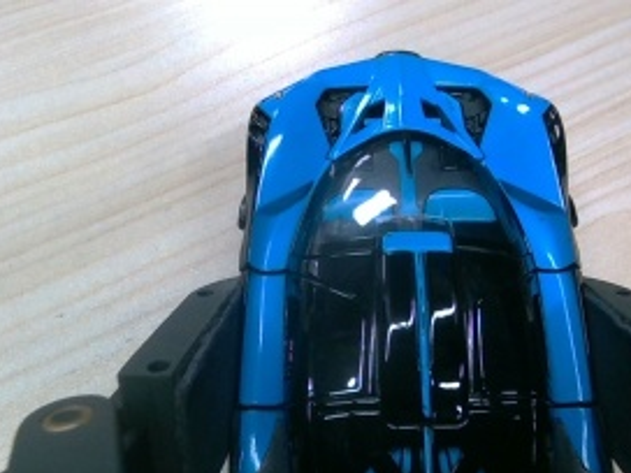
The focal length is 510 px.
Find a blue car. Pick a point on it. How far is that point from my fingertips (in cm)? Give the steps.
Where the fingertips would meet: pixel (402, 311), depth ≈ 11.4 cm
Blue car: pixel (418, 448), depth ≈ 7.5 cm
Forward = object depth - fingertip depth = 7.5 - 11.4 = -3.9 cm
Right of the fingertips ≈ -0.1 cm
Down from the fingertips ≈ 1.8 cm
Distance = √(forward² + right² + down²) = √((-3.9)² + (-0.1)² + 1.8²) = 4.3 cm
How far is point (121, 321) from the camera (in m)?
0.116
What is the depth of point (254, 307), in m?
0.085
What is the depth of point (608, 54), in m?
0.158
